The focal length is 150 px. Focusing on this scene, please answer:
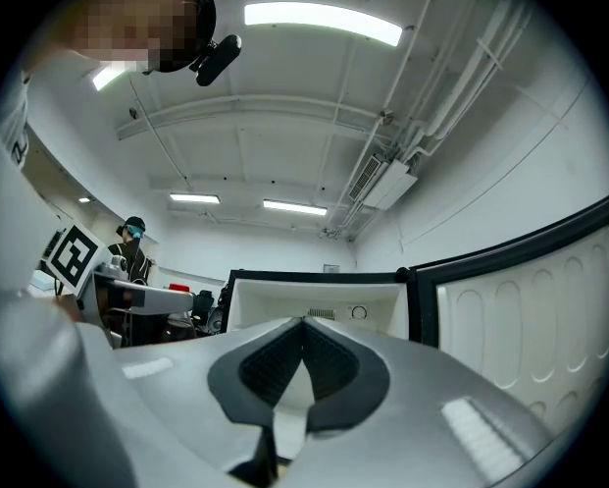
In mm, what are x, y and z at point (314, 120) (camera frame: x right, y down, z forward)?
(141, -1724, 1709)

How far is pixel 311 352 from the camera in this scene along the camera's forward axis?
0.092 metres

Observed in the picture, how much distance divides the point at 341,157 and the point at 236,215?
3.032 m

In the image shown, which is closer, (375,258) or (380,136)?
(380,136)

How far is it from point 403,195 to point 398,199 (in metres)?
0.150

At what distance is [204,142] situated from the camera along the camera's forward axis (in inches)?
81.59

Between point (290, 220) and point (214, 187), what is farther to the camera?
point (290, 220)

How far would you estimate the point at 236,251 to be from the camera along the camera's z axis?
3.747m

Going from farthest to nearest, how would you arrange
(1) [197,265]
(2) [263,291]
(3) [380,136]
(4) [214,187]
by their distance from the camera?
(1) [197,265] → (4) [214,187] → (3) [380,136] → (2) [263,291]

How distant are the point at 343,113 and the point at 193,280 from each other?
4735 mm

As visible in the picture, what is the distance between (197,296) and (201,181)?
2736mm

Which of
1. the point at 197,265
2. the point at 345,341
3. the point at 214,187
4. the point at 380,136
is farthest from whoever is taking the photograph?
the point at 197,265

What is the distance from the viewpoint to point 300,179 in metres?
2.895

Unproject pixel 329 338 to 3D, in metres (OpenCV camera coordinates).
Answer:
(0.015, 0.054, 0.077)

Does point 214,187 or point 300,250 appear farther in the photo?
point 300,250

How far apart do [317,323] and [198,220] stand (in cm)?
501.8

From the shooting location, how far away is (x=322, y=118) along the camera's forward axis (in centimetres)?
175.0

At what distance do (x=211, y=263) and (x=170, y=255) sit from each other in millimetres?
1406

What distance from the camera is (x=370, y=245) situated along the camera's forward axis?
3.576m

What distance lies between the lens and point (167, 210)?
3.528m

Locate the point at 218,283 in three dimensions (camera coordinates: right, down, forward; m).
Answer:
(-2.183, 1.000, 3.380)

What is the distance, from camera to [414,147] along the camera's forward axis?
4.678 feet

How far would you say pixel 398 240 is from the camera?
2562 millimetres
